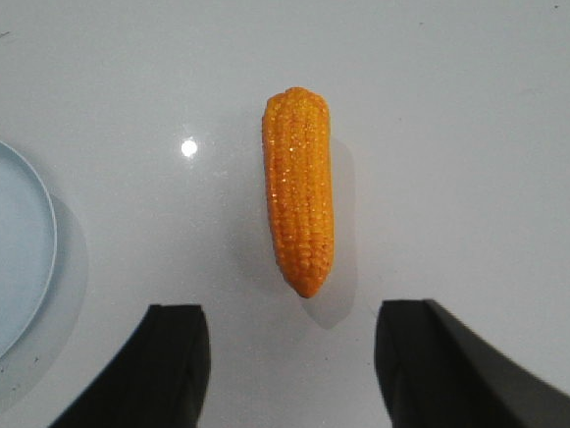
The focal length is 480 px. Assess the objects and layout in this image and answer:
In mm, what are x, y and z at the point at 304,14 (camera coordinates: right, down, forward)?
(16, -160, 388)

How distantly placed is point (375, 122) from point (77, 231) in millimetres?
226

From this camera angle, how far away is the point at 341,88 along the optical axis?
0.361 meters

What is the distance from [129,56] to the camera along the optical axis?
1.288 ft

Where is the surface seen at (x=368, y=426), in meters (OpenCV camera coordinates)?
(0.048, 0.122, 0.282)

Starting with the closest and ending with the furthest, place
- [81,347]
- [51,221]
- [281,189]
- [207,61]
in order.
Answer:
[281,189] → [81,347] → [51,221] → [207,61]

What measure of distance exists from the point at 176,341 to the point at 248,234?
0.770ft

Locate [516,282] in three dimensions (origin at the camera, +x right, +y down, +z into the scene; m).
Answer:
(0.142, 0.042, 0.300)

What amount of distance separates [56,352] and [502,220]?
300 millimetres

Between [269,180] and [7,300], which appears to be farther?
[7,300]

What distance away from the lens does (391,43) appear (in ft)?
1.212

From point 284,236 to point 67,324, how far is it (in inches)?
6.24

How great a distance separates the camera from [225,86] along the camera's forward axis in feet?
1.223

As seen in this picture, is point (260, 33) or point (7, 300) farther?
point (260, 33)

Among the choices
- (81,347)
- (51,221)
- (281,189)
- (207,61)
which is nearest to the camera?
(281,189)

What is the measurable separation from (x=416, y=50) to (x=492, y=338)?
0.211 meters

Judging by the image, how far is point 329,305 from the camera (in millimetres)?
307

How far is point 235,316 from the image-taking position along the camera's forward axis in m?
0.311

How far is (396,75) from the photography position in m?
0.359

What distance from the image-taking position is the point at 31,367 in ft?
1.029

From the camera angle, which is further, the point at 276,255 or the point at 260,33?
the point at 260,33

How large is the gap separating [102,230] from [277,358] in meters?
0.152

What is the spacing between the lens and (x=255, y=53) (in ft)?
1.247
